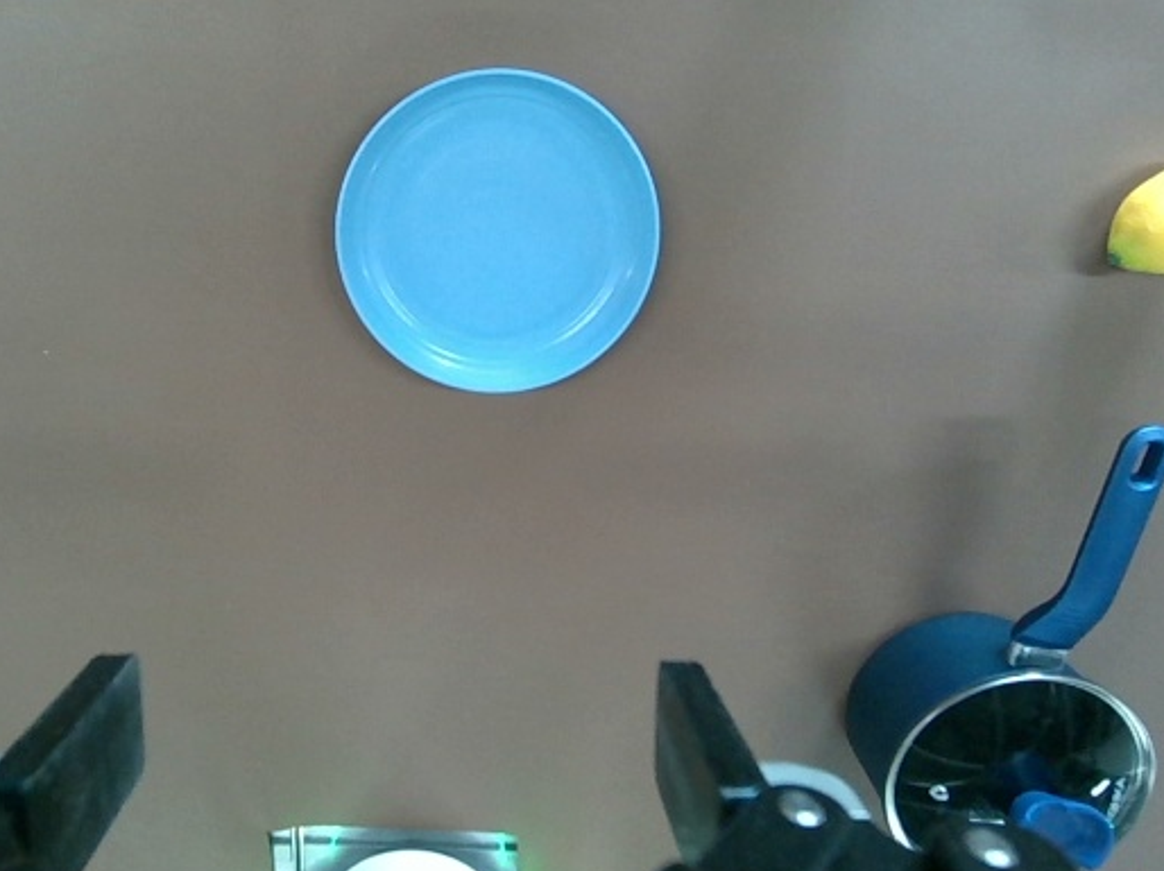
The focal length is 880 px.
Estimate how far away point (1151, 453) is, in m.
0.50
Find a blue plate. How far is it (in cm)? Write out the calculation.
Pixel: (497, 229)
Edges: (383, 345), (612, 116)
Span in the image = √((612 − 383)² + (345 − 116)²) = 324 px
Actual span ≈ 20.0 cm
Distance = focal length × actual span ÷ span in the image = 880 × 20.0 ÷ 324 = 54.3 cm
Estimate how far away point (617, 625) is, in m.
0.63
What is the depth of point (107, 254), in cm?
56.7
